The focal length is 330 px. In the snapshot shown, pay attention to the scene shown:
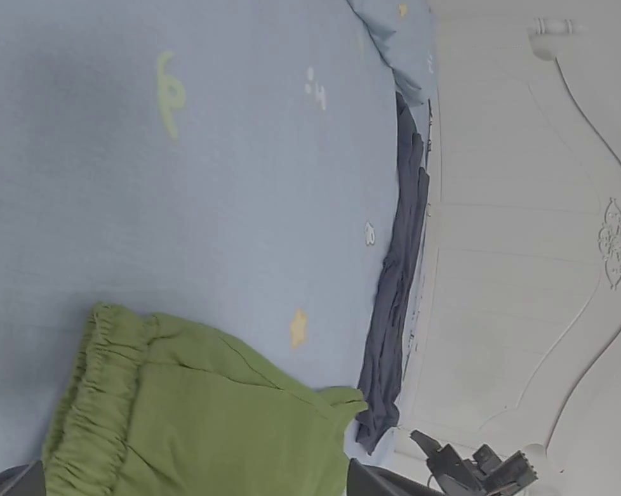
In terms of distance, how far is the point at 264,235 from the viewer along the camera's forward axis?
0.26m

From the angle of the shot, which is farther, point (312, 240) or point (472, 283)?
point (472, 283)

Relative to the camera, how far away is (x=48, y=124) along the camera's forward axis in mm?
107

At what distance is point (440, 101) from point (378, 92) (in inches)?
25.53

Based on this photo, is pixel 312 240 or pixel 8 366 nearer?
pixel 8 366

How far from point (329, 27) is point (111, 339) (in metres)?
0.42

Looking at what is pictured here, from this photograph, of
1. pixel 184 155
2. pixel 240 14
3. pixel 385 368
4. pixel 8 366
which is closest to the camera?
pixel 8 366

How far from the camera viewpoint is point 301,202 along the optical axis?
0.31 meters

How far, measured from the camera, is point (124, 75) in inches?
5.61

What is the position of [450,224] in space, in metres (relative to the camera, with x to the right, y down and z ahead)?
(0.411, -0.074, 0.998)

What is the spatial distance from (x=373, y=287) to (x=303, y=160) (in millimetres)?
287

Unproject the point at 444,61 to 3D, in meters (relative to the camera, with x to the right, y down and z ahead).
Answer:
(0.479, -0.626, 1.094)

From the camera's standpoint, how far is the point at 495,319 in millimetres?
891

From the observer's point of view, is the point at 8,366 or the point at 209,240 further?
the point at 209,240

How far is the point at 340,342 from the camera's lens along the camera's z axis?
42.4 centimetres

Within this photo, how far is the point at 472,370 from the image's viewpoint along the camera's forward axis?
2.906 ft

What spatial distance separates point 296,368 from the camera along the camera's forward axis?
0.32 metres

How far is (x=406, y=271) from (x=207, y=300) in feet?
1.82

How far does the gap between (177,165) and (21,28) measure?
10.5 cm

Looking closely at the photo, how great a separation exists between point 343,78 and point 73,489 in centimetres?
46.7

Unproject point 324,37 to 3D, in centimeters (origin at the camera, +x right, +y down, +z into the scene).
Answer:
(3.0, -24.3, 36.9)

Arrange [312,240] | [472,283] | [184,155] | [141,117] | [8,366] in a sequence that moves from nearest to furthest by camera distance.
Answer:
[8,366] → [141,117] → [184,155] → [312,240] → [472,283]

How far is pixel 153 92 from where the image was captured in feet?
0.52
